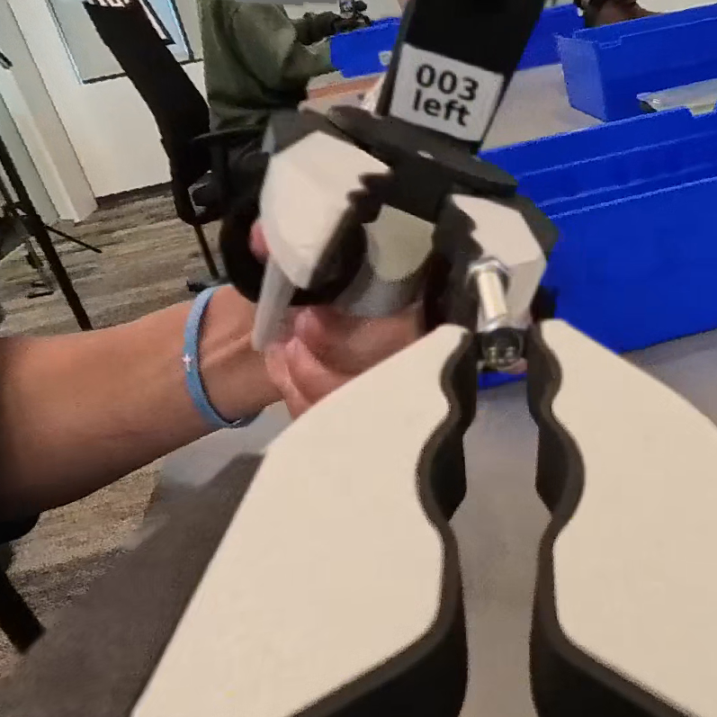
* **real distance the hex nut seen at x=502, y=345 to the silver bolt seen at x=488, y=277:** 1.8 centimetres.
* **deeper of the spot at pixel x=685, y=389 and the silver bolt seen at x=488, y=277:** The spot at pixel x=685, y=389.
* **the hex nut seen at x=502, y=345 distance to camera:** 13.7 centimetres.
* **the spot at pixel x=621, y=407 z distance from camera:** 9.7 centimetres.
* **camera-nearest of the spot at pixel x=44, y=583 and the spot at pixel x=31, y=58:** The spot at pixel x=44, y=583.
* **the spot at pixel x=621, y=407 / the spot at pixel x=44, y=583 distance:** 178.3 centimetres.
